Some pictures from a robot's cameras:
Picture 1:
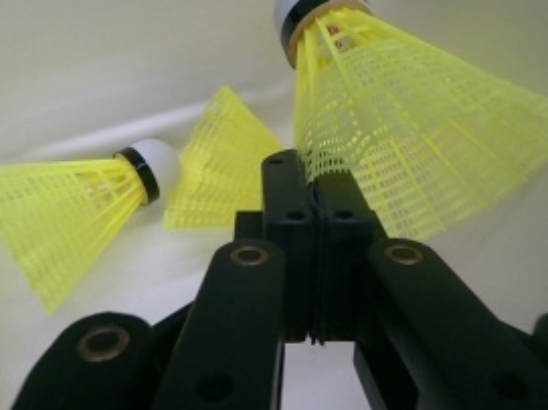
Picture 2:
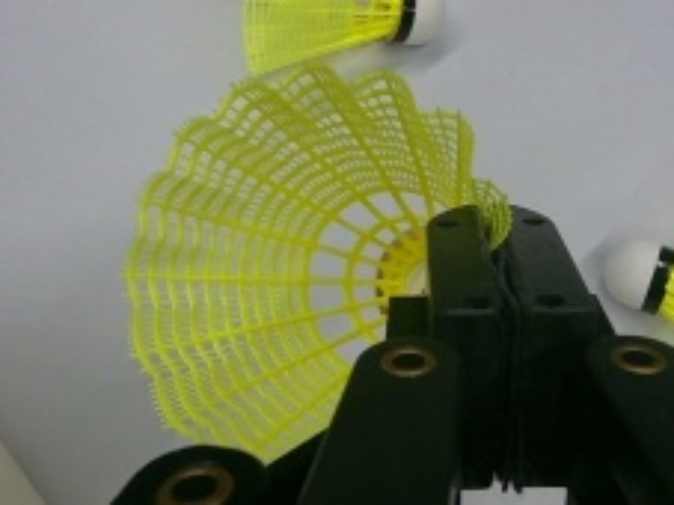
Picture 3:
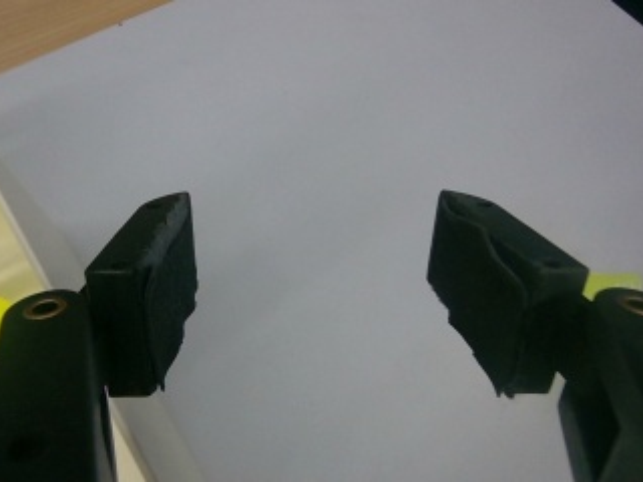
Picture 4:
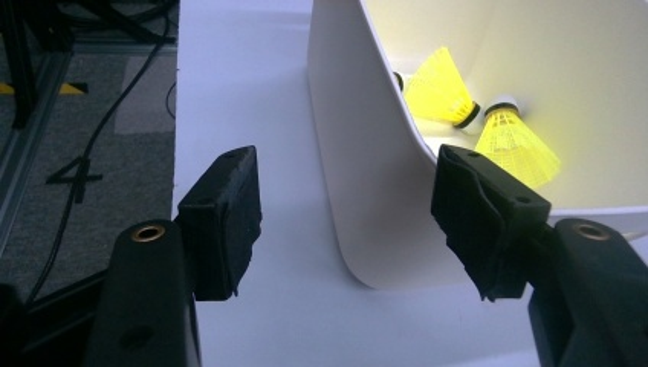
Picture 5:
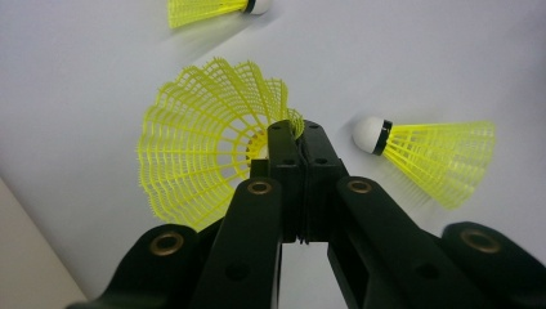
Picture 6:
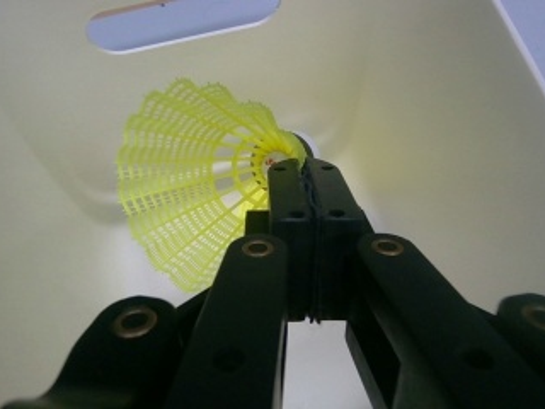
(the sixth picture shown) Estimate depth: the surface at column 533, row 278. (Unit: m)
0.130 m

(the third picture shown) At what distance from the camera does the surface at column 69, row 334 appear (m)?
0.063 m

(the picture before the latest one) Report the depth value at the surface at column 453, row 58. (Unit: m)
0.251 m

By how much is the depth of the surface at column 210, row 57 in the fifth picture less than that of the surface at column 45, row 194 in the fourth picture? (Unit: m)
0.664 m

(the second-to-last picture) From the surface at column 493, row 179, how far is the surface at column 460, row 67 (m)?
0.102 m

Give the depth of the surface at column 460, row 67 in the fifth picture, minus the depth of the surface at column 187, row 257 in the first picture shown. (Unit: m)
0.044 m

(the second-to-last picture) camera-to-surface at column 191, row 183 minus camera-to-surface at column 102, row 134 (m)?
-0.035 m

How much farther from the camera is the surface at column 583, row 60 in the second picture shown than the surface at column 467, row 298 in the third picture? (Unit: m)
0.189 m

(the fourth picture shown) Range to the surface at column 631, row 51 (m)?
0.203 m

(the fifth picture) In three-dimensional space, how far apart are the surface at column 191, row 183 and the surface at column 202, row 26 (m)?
0.138 m

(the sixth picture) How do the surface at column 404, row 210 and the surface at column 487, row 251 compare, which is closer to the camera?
the surface at column 487, row 251

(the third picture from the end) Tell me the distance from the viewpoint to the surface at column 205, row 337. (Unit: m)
0.201 m

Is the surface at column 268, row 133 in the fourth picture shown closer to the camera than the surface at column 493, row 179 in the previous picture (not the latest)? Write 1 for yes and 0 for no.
0

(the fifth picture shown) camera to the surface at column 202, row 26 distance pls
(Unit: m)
0.227 m

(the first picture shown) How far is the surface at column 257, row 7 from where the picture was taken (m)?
0.206 m

